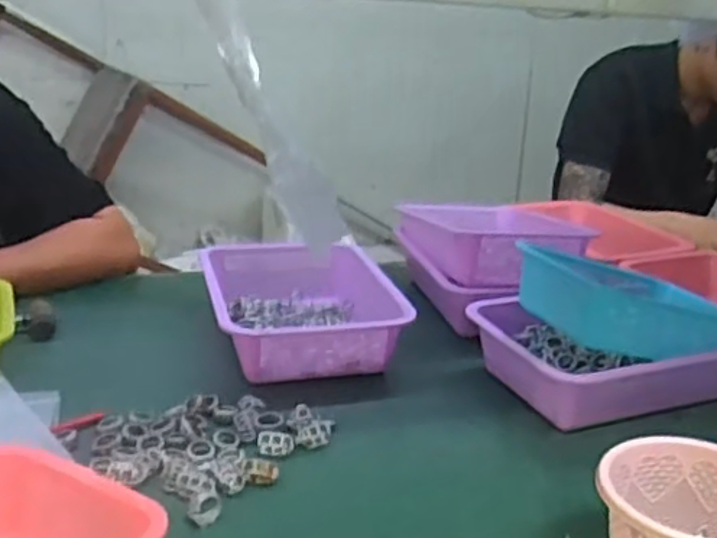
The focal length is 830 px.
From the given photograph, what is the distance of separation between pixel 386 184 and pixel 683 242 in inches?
41.27

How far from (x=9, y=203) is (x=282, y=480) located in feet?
2.244

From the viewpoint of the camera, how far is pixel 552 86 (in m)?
2.143

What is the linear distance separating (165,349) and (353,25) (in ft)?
3.850

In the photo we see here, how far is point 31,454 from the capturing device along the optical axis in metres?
0.645

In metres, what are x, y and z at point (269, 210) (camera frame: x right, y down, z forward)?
(-0.194, -0.129, 1.843)

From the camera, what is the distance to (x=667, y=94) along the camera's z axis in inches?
58.00

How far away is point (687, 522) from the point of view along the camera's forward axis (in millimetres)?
656

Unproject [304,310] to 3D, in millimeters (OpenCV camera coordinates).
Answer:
(-69, 53, 1071)

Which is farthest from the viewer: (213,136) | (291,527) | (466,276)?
(213,136)

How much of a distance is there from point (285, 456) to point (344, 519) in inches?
4.18

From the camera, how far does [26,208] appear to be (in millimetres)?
1216

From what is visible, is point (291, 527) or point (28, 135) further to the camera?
point (28, 135)

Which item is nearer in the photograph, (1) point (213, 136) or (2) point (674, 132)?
(2) point (674, 132)

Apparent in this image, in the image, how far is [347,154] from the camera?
7.155ft

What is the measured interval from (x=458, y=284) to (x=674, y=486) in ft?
1.451

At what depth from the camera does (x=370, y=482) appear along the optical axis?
0.744m

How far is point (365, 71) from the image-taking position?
2.105m

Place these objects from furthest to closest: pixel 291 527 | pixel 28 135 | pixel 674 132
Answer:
1. pixel 674 132
2. pixel 28 135
3. pixel 291 527

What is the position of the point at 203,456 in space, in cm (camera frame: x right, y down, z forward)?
(-14.1, 17.2, 76.6)

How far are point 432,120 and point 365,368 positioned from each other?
4.502ft

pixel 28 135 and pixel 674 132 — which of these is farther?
pixel 674 132

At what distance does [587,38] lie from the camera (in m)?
2.070
